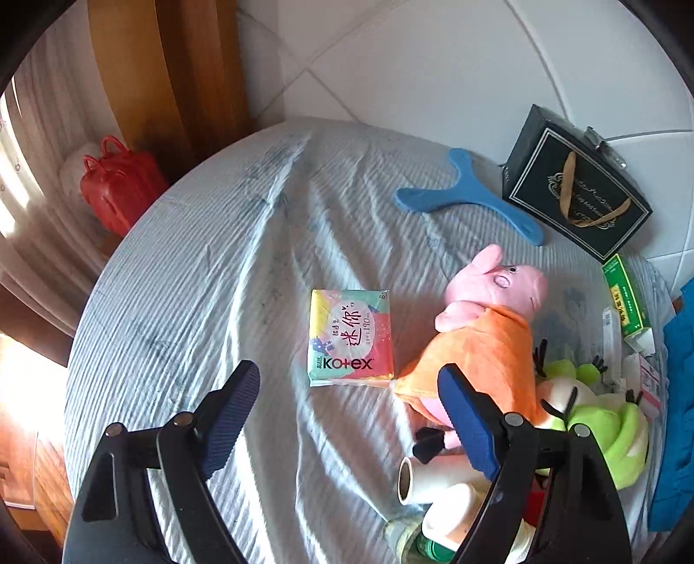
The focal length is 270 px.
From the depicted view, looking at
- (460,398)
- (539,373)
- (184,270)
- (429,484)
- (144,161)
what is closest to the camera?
(460,398)

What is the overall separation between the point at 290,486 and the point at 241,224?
313 millimetres

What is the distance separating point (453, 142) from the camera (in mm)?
455

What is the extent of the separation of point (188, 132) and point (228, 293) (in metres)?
0.453

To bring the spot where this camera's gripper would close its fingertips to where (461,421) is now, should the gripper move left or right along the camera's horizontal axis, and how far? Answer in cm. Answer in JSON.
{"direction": "right", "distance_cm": 4.2}

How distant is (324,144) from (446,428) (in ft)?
1.554

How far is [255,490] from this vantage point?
0.179 metres

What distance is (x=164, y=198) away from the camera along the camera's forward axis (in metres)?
0.361

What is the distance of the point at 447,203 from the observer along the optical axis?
0.362m

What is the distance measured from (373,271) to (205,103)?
0.508 meters

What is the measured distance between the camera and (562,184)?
0.293 metres

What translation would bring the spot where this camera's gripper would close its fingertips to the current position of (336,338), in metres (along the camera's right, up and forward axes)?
(-0.007, -0.003, 0.086)

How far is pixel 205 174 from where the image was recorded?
38.9 cm

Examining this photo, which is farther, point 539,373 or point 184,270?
point 184,270

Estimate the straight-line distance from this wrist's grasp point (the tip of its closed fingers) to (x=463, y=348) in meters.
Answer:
0.108

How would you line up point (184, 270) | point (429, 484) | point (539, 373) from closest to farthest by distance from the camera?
point (429, 484) < point (539, 373) < point (184, 270)

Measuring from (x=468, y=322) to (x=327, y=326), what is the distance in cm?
11.8

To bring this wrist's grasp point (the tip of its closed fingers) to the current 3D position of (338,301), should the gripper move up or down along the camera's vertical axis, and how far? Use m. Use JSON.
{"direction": "up", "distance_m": 0.027}

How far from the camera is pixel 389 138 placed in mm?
461

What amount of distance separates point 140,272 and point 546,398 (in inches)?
19.31

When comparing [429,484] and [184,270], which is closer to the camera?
[429,484]

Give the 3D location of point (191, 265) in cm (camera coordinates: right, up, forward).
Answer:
(-19.5, 3.5, 29.5)

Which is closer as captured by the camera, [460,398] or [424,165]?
[460,398]

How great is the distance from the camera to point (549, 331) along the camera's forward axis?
270 mm

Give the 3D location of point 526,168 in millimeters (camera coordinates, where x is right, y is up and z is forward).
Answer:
(293, 202, 324)

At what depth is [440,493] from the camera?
15.8 cm

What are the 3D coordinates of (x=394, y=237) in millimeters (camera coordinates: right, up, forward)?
(62, 70, 327)
